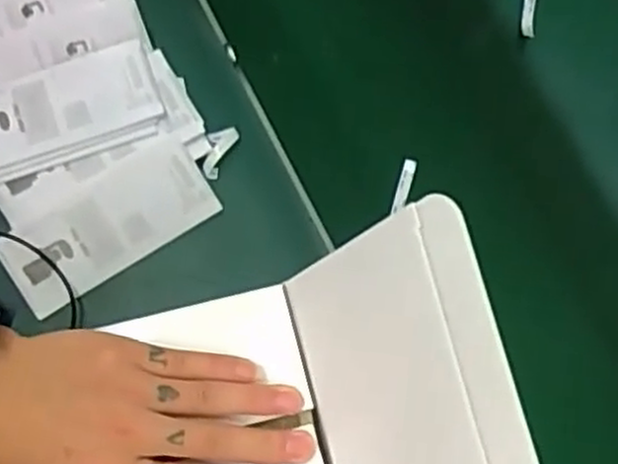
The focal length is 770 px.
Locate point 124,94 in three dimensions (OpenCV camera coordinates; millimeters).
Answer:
(-157, -117, 660)

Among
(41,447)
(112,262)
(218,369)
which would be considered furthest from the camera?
(112,262)

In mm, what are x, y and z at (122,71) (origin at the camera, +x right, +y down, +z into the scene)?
(-161, -137, 669)

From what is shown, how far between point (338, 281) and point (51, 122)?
366 mm

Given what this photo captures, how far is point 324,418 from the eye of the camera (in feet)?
1.31

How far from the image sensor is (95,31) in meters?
0.68

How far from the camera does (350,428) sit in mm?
387

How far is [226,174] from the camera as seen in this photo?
0.69 m

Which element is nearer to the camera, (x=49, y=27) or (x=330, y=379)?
(x=330, y=379)

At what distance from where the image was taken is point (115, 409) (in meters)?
0.37

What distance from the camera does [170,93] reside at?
67.5 centimetres

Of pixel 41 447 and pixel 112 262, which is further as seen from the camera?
pixel 112 262

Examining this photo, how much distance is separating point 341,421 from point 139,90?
0.38m

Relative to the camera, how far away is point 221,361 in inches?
15.64

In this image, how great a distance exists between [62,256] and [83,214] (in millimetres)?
39

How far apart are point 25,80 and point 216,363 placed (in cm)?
38.5

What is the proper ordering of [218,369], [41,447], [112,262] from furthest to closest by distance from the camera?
[112,262] → [218,369] → [41,447]

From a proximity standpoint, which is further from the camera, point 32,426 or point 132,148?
point 132,148

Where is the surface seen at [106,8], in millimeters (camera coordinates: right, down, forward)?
(-176, -193, 678)

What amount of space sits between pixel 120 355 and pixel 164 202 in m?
0.29

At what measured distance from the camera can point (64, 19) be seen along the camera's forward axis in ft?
2.19

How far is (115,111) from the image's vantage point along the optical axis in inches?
25.90
